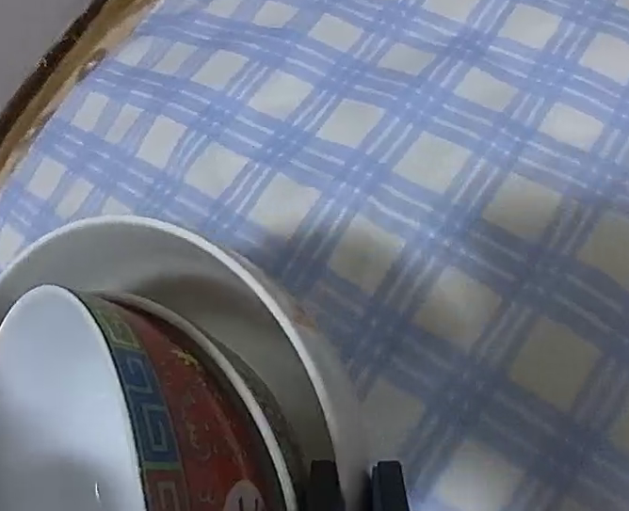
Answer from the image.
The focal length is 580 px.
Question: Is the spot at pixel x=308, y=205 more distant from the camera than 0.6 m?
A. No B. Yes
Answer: A

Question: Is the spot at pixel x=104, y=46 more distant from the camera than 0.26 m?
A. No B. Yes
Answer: B

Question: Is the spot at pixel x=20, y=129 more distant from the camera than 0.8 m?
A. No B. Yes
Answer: A

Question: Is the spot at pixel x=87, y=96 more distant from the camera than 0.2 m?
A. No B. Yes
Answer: B

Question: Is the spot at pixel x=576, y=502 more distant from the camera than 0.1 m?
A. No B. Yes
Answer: B

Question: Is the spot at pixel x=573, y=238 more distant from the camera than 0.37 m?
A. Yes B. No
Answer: B

